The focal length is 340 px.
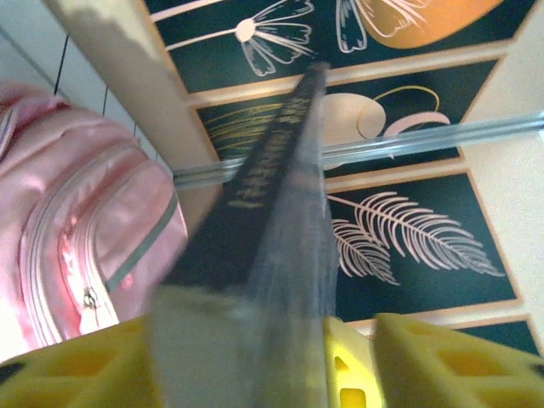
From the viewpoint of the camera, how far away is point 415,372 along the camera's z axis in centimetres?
6.9

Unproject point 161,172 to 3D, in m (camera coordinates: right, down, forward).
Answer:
(-0.139, -0.042, 0.432)

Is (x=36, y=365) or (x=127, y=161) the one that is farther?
(x=127, y=161)

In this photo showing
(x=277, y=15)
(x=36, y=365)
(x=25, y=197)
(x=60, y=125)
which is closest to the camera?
(x=36, y=365)

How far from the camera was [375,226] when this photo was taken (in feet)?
2.64

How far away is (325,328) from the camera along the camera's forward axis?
0.453 ft

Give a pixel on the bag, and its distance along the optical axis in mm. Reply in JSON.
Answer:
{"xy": [76, 212], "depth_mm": 286}

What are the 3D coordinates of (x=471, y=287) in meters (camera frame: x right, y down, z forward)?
(0.435, 0.177, 0.721)

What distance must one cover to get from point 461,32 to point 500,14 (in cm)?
5.9

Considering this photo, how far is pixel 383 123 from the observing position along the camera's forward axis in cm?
80.3

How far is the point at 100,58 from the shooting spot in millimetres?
540

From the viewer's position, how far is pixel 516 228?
29.89 inches

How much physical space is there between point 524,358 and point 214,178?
0.85 m

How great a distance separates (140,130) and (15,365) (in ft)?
2.17

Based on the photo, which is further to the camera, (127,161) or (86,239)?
(127,161)

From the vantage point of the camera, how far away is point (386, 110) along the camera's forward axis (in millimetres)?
760

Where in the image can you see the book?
(280, 196)

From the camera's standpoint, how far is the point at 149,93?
63.0cm

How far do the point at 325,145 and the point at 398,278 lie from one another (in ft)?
1.20
